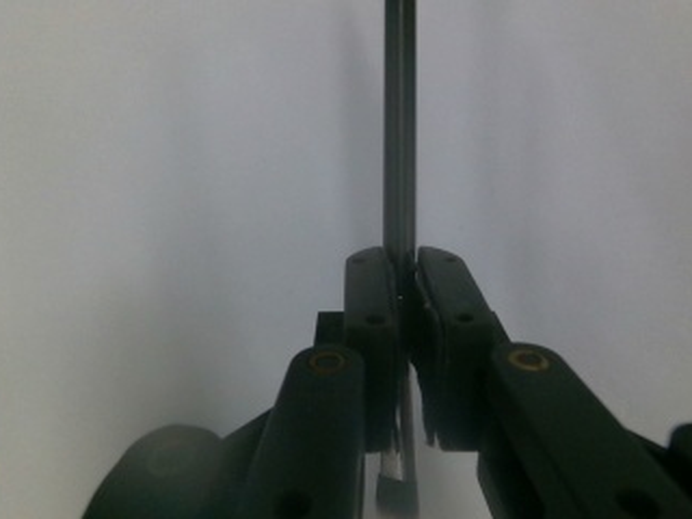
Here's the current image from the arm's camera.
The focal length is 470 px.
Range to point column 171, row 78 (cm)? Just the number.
18.0
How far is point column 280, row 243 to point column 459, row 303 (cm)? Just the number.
9.5
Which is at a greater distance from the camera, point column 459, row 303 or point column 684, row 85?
point column 684, row 85
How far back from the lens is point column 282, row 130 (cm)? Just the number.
17.1
